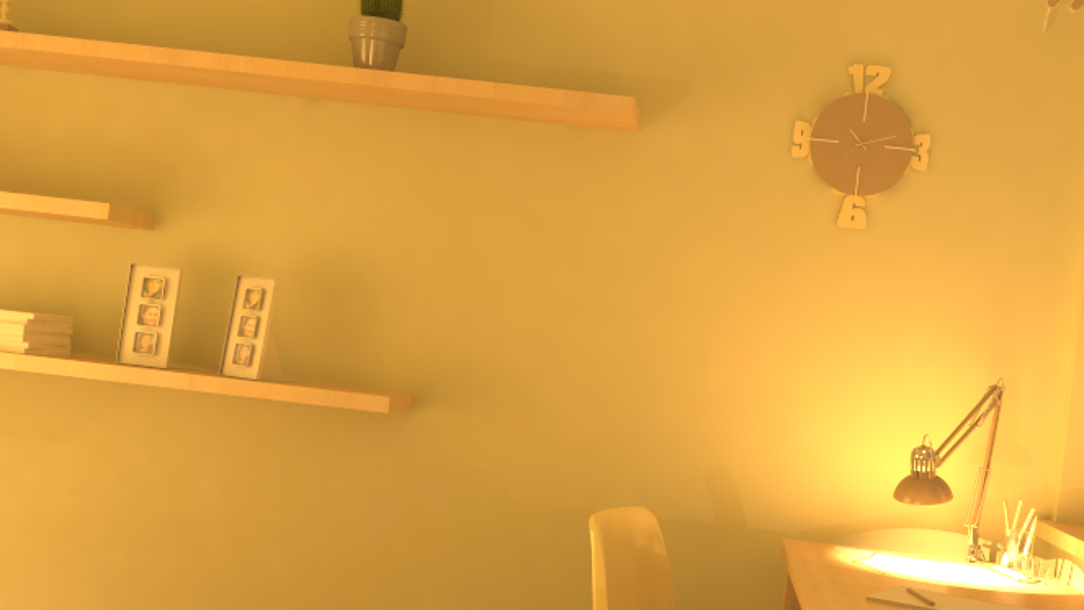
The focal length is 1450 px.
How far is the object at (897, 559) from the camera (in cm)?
355.2
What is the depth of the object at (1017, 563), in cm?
349.5
